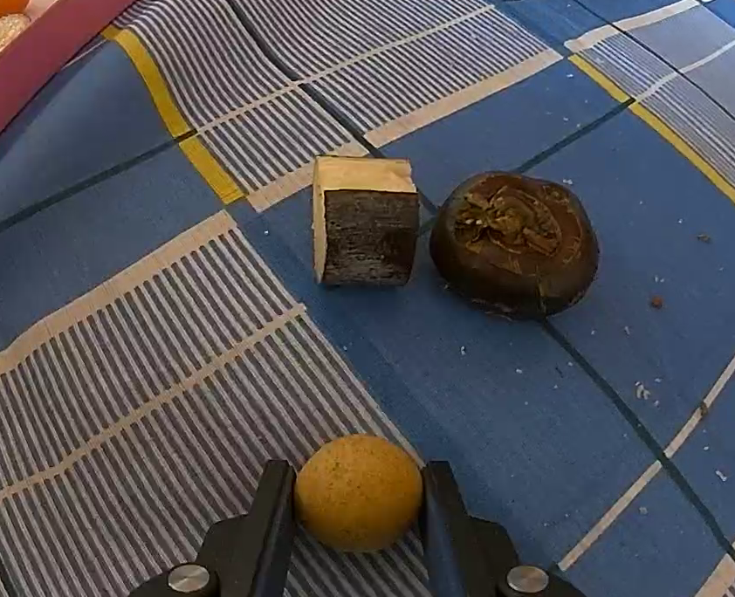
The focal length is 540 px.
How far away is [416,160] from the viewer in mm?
171

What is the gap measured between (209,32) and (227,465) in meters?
0.165

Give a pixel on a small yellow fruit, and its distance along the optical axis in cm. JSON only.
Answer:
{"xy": [358, 493], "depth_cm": 10.1}

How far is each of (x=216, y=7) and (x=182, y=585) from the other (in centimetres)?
21.0

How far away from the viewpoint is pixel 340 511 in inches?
3.94

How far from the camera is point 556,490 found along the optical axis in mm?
122

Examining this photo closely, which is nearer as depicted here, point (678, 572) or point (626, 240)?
point (678, 572)

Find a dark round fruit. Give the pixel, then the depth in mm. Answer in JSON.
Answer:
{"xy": [513, 243], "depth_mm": 130}

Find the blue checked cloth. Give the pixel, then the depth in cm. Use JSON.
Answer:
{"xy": [542, 13], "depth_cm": 22.0}

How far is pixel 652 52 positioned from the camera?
0.215 m

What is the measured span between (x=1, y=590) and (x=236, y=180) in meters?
0.138

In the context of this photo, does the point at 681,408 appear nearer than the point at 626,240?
Yes

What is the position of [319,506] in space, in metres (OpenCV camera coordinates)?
(-0.009, 0.042, 0.102)

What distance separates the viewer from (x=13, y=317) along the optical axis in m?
0.134

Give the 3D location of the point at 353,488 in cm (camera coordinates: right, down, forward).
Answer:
(-0.3, 3.7, 10.1)

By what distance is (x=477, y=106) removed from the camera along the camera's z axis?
0.607 ft

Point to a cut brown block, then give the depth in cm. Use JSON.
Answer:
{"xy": [365, 233], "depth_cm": 12.4}

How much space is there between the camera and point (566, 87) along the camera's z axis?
0.194 meters

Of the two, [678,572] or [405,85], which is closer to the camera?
[678,572]

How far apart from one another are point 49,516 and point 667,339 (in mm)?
178

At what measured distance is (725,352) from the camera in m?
0.142
